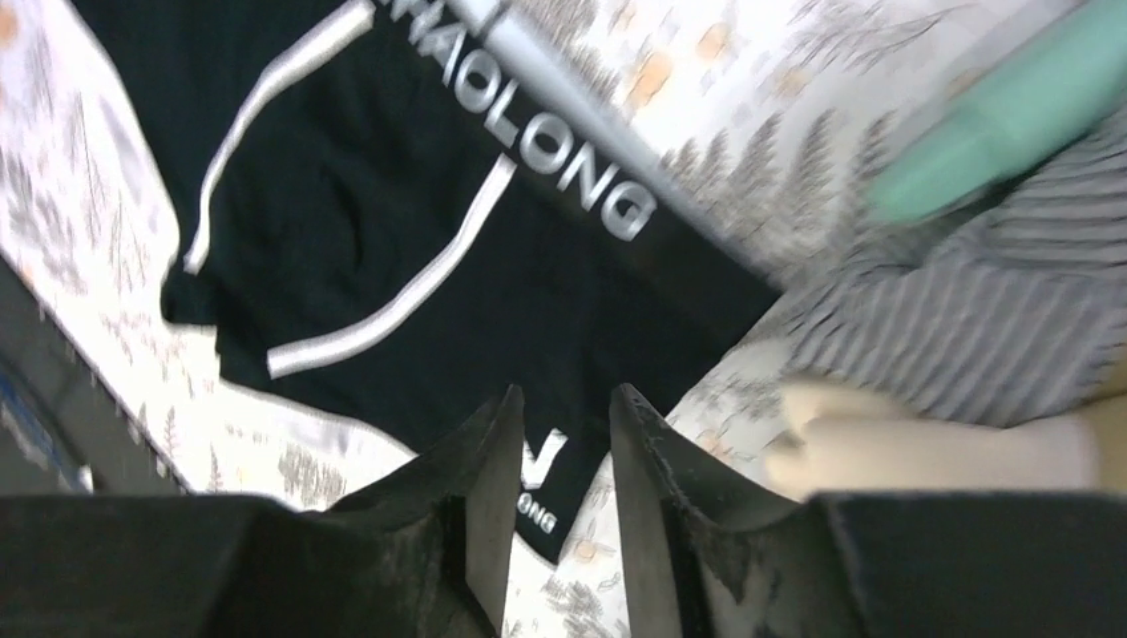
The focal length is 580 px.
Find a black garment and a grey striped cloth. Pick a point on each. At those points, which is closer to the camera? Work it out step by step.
Black garment: pixel (593, 299), depth ≈ 23.6 cm
Grey striped cloth: pixel (964, 318), depth ≈ 17.0 cm
Comparison: 17.0 < 23.6
Answer: grey striped cloth
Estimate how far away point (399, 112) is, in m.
0.246
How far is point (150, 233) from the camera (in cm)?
29.8
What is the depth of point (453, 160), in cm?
24.4
